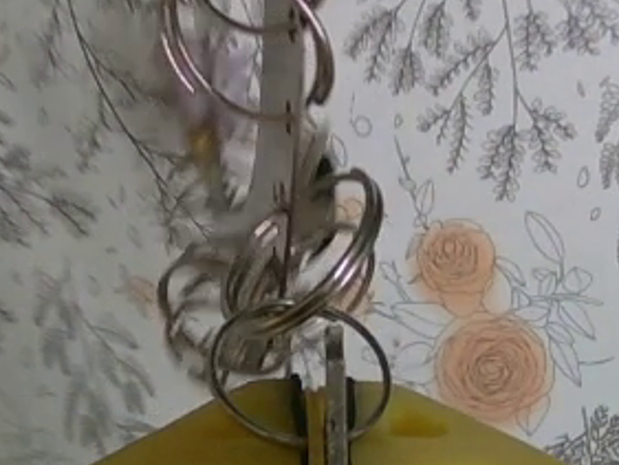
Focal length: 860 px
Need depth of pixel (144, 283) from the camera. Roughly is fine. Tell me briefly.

About 30 cm.

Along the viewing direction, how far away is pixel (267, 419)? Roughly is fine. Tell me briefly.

8 cm.

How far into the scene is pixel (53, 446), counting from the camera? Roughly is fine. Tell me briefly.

Depth: 32 cm.

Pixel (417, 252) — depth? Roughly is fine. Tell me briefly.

Roughly 29 cm.

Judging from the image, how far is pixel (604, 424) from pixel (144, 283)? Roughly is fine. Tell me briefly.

That's roughly 17 cm.

